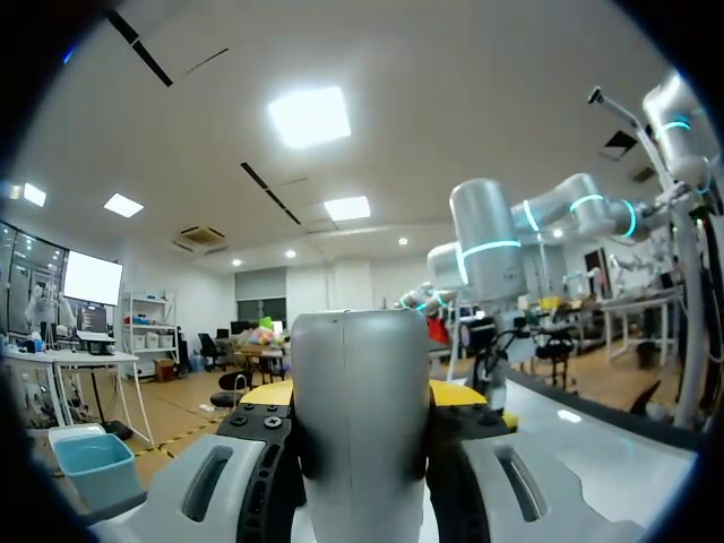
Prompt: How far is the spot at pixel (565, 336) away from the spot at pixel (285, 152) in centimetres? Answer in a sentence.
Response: The 3D distance between the spot at pixel (565, 336) and the spot at pixel (285, 152) comes to 351 centimetres.

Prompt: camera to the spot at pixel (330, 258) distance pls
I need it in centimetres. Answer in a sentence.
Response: The depth at the spot at pixel (330, 258) is 528 centimetres.

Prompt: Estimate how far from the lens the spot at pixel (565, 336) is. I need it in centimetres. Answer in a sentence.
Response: Along the camera's viewing axis, the spot at pixel (565, 336) is 189 centimetres out.

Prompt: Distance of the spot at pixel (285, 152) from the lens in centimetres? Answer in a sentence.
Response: The spot at pixel (285, 152) lies at roughly 205 centimetres from the camera.

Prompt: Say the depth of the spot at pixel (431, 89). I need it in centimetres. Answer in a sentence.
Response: The image puts the spot at pixel (431, 89) at a depth of 143 centimetres.

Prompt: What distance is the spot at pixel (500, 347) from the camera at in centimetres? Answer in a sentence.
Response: The camera sees the spot at pixel (500, 347) at a depth of 28 centimetres.

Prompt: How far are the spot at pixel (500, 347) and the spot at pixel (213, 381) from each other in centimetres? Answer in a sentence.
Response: The real-world distance between the spot at pixel (500, 347) and the spot at pixel (213, 381) is approximately 447 centimetres.

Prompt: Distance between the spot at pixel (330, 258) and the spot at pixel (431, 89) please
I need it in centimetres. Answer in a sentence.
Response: The real-world distance between the spot at pixel (330, 258) and the spot at pixel (431, 89) is approximately 421 centimetres.

